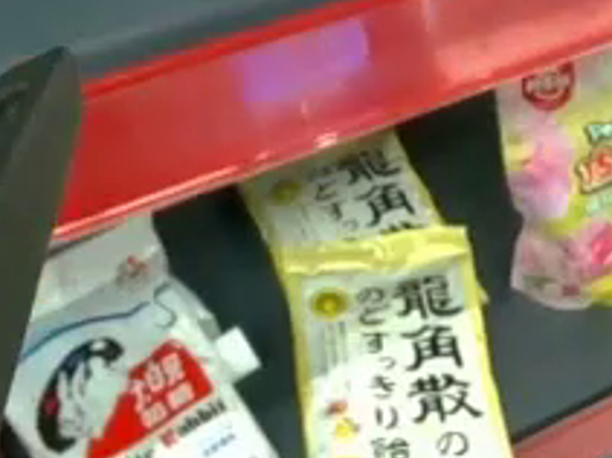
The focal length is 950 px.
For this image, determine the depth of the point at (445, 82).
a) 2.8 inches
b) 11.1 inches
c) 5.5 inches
b)
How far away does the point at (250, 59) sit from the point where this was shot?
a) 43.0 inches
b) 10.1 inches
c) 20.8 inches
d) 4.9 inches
b)
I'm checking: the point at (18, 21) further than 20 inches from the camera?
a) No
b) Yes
a)
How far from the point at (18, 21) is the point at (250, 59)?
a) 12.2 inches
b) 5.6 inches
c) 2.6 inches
c)
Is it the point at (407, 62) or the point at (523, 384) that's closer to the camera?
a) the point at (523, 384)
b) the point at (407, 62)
b)
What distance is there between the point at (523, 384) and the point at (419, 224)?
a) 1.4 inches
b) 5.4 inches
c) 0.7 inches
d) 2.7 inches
b)
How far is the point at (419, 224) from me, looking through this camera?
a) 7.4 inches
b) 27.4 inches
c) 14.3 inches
b)
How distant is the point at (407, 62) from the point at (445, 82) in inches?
0.6 inches.
